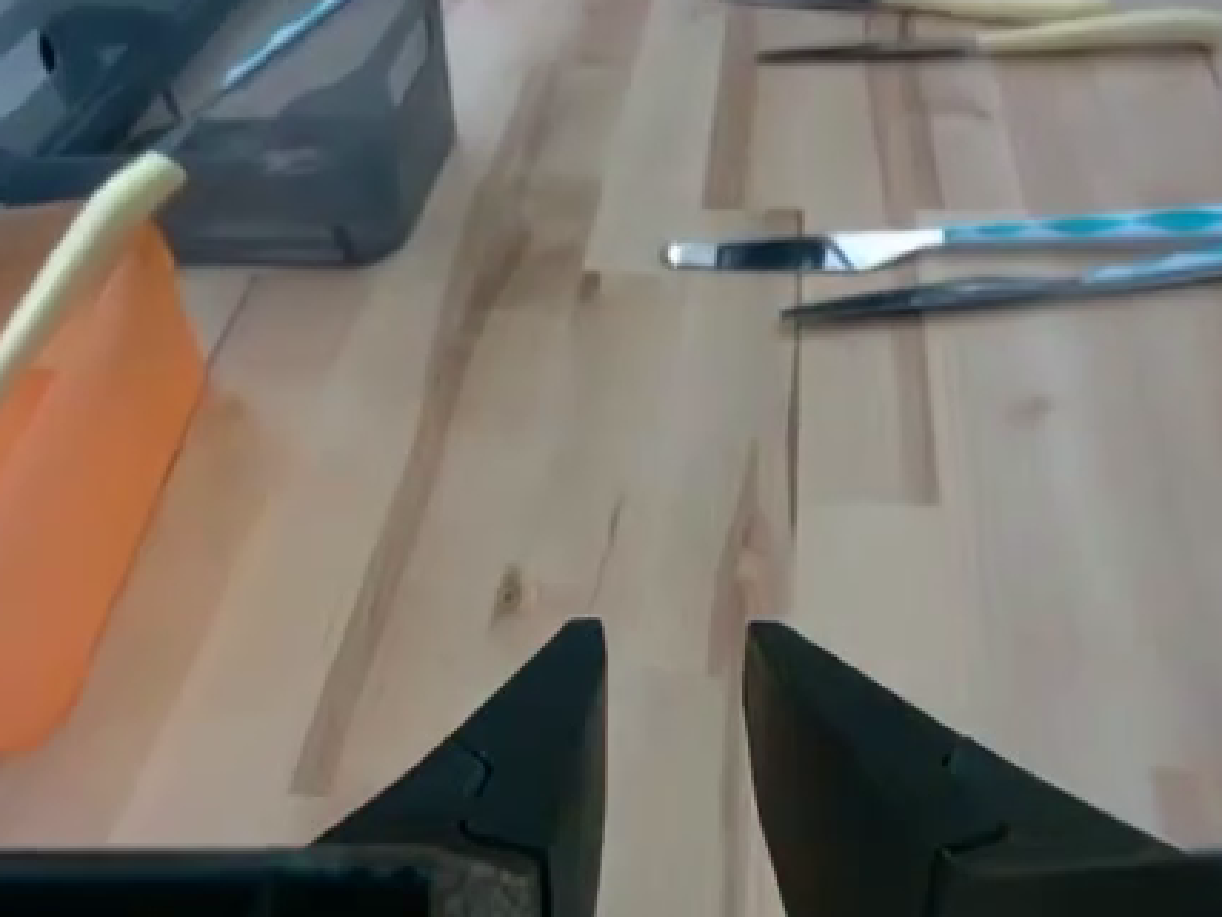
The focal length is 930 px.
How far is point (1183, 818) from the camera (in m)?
0.218
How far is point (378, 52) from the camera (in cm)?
35.7
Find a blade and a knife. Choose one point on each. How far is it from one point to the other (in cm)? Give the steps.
Blade: pixel (855, 249), depth ≈ 36.5 cm
Knife: pixel (1217, 221), depth ≈ 34.3 cm
Difference in the image plane ≈ 13.0 cm
Depth difference = 36.5 - 34.3 = 2.2 cm
Total distance = √(difference in the image plane² + depth difference²) = √(13.0² + 2.2²) = 13.2 cm
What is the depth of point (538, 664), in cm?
9.2
